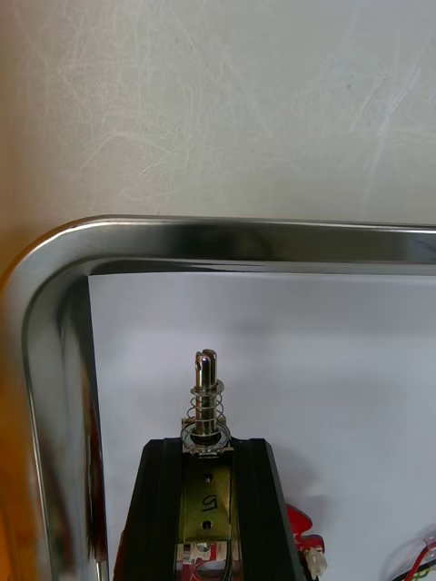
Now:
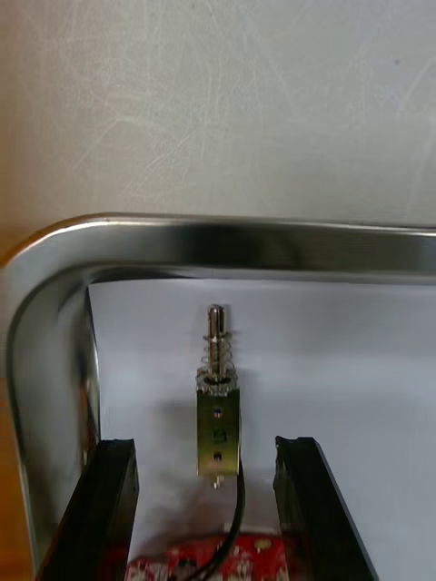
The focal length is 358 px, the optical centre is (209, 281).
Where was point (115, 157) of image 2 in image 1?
[111, 166]
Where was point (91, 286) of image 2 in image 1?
[90, 277]
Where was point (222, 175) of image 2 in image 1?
[204, 181]
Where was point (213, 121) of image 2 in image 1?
[195, 135]
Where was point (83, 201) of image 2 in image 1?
[83, 204]
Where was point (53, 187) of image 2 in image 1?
[57, 192]
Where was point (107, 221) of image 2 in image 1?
[108, 222]
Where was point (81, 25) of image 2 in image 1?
[81, 55]
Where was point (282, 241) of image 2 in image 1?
[252, 237]
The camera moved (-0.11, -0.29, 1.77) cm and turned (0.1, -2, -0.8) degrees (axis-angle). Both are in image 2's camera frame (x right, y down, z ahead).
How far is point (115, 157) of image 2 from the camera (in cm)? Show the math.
Same point in image 1: (111, 166)
Lens distortion: small
Corrected for the turn = (111, 166) rotated by (-0.1, 2, 0.8) degrees = (126, 166)
Parallax in x = 126 - 115 = 11 px
Pixels from centre = 126 - 209 = -83 px
Depth = (focal length * move right - pixels from centre * move ahead) / parallax = (358 * (-0.11) - (-83) * 1.77) / 11 = (-39.38 - (-146.91)) / 11 = 107.53 / 11 = 9.8 cm
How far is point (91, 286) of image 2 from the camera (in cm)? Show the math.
Same point in image 1: (90, 277)
Lens distortion: small
Corrected for the turn = (90, 277) rotated by (-0.1, 2, 0.8) degrees = (104, 276)
Parallax in x = 104 - 91 = 13 px
Pixels from centre = 104 - 209 = -105 px
Depth = (focal length * move right - pixels from centre * move ahead) / parallax = (358 * (-0.11) - (-105) * 1.77) / 13 = (-39.38 - (-185.85)) / 13 = 146.47 / 13 = 11.3 cm
